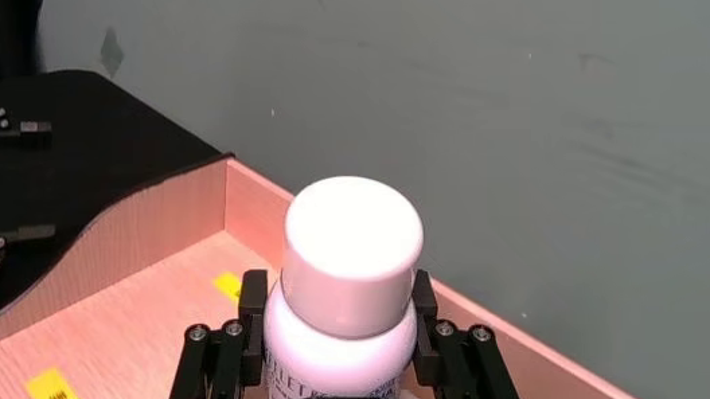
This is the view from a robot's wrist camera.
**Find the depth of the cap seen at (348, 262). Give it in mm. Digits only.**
117

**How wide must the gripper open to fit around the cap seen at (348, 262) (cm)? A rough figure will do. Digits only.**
3

